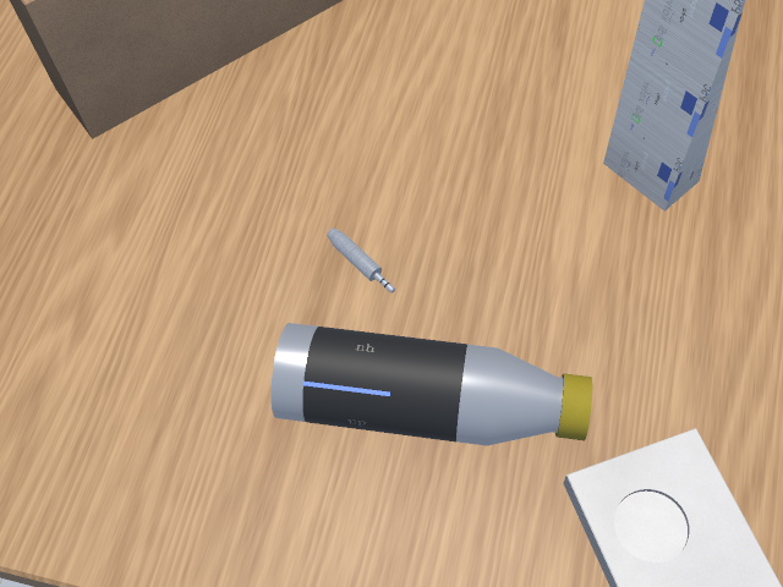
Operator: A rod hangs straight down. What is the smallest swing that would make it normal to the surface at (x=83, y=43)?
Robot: About 90 deg.
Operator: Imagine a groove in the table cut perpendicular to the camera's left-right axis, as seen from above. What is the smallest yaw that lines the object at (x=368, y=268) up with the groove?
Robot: About 38 deg.
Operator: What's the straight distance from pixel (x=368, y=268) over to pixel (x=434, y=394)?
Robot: About 10.0 cm.
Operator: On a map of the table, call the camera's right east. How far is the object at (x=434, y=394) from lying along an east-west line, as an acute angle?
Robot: About 9 deg.
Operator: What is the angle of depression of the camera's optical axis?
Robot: About 61 deg.
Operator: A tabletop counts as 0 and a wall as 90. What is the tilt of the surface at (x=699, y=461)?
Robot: About 0 deg.
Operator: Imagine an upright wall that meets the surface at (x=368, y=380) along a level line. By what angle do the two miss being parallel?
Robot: About 67 deg.
